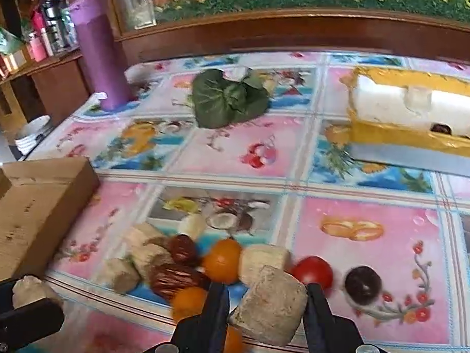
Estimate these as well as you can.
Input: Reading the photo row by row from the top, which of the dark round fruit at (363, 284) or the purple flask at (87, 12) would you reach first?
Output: the purple flask
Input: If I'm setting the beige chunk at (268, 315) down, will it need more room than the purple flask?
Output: no
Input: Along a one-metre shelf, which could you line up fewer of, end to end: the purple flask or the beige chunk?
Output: the purple flask
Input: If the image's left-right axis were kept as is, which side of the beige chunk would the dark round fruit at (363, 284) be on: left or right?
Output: right
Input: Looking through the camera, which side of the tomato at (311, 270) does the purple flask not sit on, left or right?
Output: right
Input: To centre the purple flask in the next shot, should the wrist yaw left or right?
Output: left
